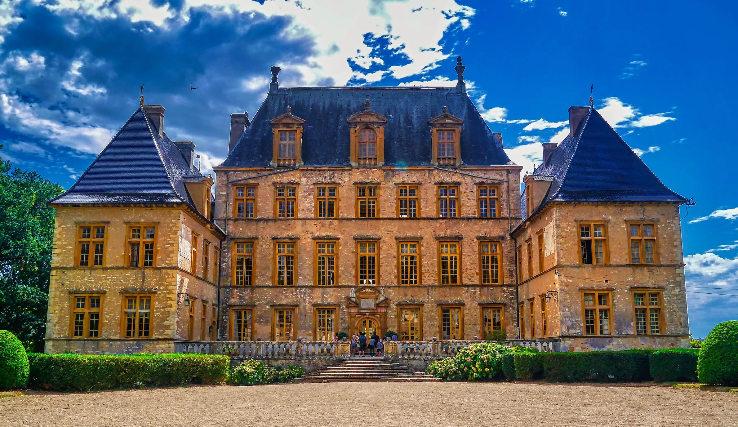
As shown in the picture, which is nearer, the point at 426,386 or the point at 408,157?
the point at 426,386

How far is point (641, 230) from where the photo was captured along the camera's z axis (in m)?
28.0

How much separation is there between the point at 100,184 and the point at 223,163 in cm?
780

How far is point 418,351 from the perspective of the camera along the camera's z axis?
88.6ft

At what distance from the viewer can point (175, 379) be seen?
72.4 ft

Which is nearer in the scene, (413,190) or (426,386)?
(426,386)

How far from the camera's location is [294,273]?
110 feet

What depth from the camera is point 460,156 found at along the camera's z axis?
3516cm

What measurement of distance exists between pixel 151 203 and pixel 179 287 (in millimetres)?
3695

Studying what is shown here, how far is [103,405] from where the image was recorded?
54.2ft

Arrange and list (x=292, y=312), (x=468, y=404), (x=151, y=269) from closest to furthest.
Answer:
(x=468, y=404)
(x=151, y=269)
(x=292, y=312)

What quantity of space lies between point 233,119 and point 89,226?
12.6 metres

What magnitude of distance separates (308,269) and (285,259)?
129 centimetres

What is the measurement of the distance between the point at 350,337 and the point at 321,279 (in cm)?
326

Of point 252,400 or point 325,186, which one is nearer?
point 252,400

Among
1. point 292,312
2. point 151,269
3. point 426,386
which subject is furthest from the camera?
point 292,312

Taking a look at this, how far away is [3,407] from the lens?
1628 cm

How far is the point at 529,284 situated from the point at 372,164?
10.1m

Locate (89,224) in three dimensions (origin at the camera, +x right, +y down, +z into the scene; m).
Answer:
(-11.69, 0.45, 27.64)

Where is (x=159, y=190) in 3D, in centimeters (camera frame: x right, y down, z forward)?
(-895, -100, 2817)

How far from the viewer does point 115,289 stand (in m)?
27.1

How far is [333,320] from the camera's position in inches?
1309

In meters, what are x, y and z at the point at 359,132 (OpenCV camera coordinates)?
(-0.51, -4.29, 35.16)
